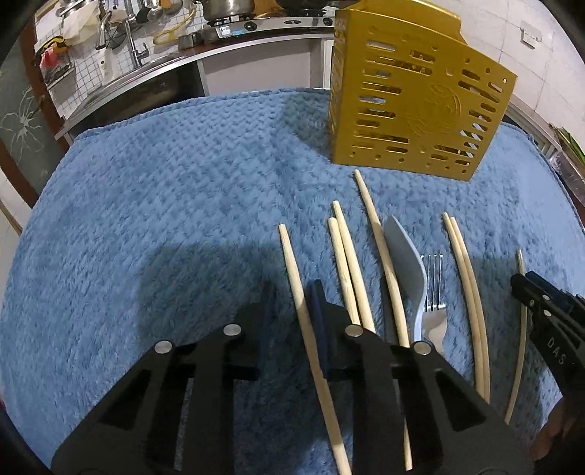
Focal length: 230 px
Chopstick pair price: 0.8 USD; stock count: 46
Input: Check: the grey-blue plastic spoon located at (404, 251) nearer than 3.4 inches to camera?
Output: No.
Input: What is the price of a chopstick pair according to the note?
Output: 0.8 USD
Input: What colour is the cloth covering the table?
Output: The cloth covering the table is blue.
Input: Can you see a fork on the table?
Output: Yes, there is a fork lying among the chopsticks.
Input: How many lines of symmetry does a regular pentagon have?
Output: A regular pentagon has five lines of symmetry.
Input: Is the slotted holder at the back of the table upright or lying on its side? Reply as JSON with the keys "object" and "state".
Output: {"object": "slotted holder", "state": "upright"}
